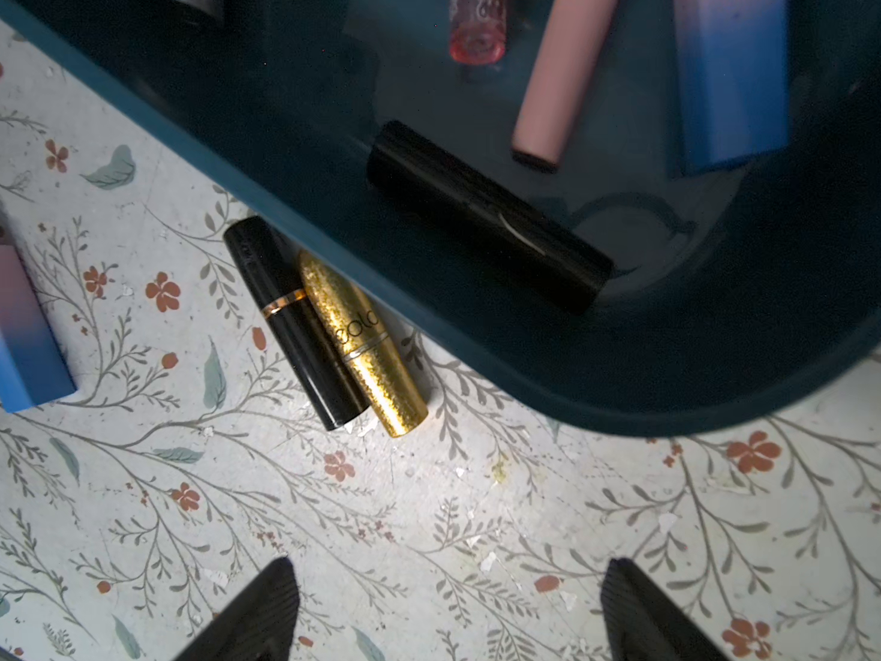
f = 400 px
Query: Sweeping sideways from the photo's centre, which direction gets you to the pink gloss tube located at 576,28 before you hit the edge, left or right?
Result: right
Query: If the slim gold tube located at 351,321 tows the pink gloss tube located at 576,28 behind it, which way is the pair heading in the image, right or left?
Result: left
